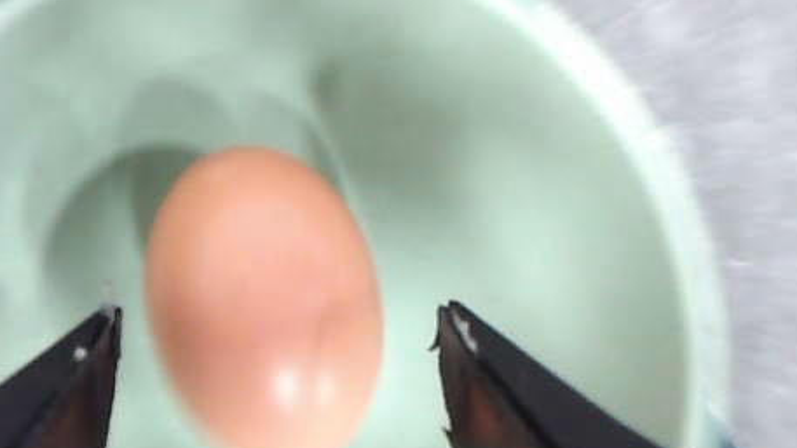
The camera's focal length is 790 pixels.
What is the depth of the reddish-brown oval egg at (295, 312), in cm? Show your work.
Physical size ≈ 4.4 cm
Opposite edges: (147, 312), (382, 312)
Size in the image = 382 - 147 = 235 px
Depth = focal length × physical size / size in the image = 790 × 4.4 / 235 = 14.8 cm
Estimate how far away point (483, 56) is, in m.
0.138
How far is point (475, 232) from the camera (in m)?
0.164
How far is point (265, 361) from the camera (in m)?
0.135
